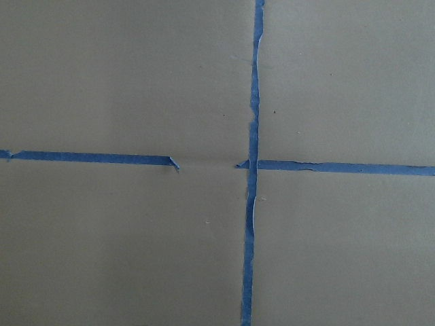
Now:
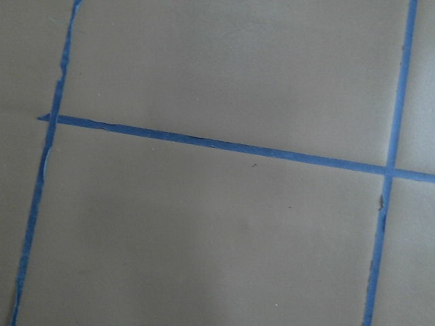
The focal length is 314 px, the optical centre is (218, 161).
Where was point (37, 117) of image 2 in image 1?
[234, 166]
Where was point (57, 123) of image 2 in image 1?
[258, 170]
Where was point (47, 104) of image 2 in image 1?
[243, 150]
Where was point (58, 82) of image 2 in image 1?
[251, 125]
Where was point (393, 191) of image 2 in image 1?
out of view
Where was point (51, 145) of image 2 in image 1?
[256, 194]
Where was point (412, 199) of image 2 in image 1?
out of view
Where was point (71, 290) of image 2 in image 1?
out of view
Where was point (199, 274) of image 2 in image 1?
out of view
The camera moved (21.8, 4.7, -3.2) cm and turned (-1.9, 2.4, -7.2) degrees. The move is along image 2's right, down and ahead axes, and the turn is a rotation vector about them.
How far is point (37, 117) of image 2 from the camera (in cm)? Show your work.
In image 1: (234, 166)
Lens distortion: small
Without the rotation = (234, 166) rotated by (1.9, -2.4, 7.2) degrees = (221, 157)
Disparity in x = 221 - 37 = 184 px
Pixels from centre = 221 - 218 = 3 px
Depth = (focal length × move right - pixels from centre × move ahead) / disparity = (314 × 21.8 - 3 × (-3.2)) / 184 = (6845.2 - (-9.6)) / 184 = 6854.8 / 184 = 37.3 cm
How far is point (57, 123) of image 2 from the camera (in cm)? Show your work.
In image 1: (258, 170)
Lens distortion: small
Without the rotation = (258, 170) rotated by (1.9, -2.4, 7.2) degrees = (244, 164)
Disparity in x = 244 - 57 = 187 px
Pixels from centre = 244 - 218 = 26 px
Depth = (focal length × move right - pixels from centre × move ahead) / disparity = (314 × 21.8 - 26 × (-3.2)) / 187 = (6845.2 - (-83.2)) / 187 = 6928.4 / 187 = 37.1 cm
